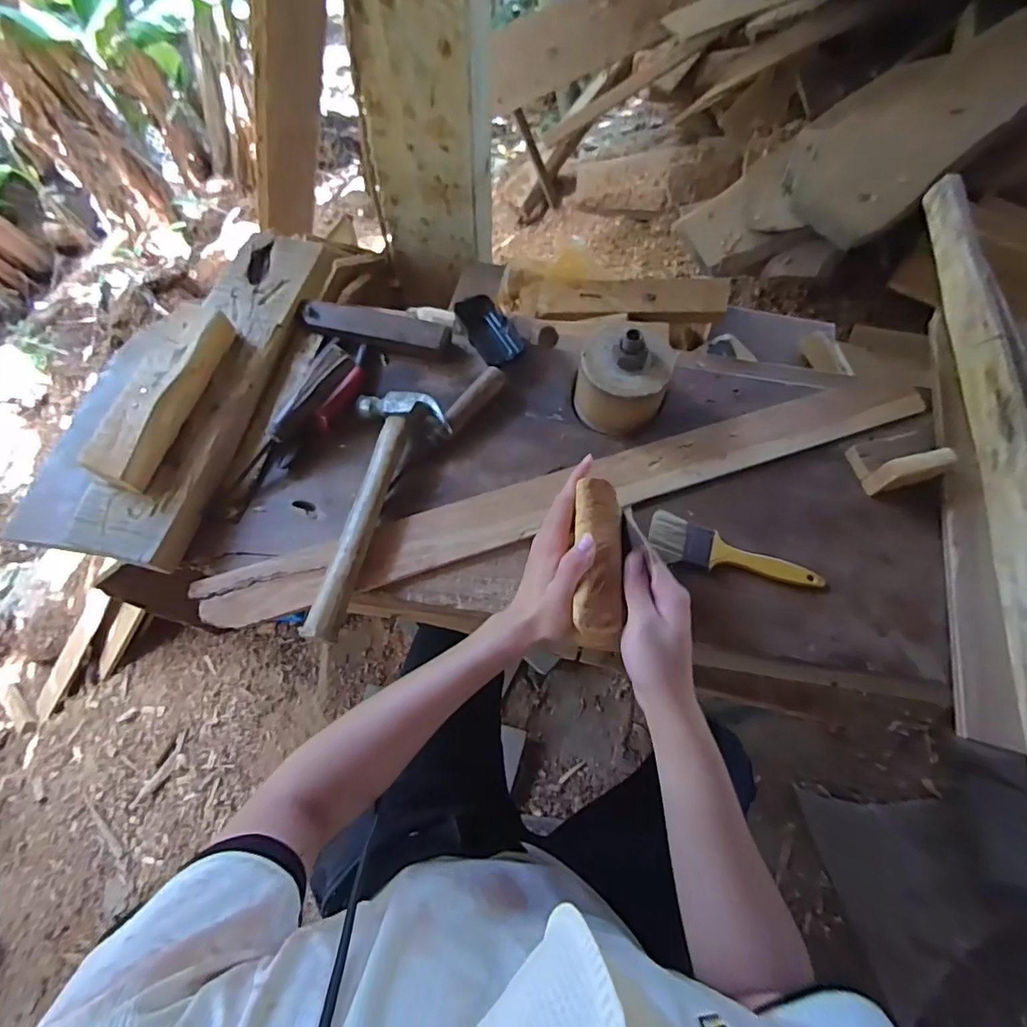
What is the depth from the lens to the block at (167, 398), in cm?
56.4
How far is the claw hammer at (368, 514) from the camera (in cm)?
54.9
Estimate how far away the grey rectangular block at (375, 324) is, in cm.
65.2
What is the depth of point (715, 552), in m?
0.541
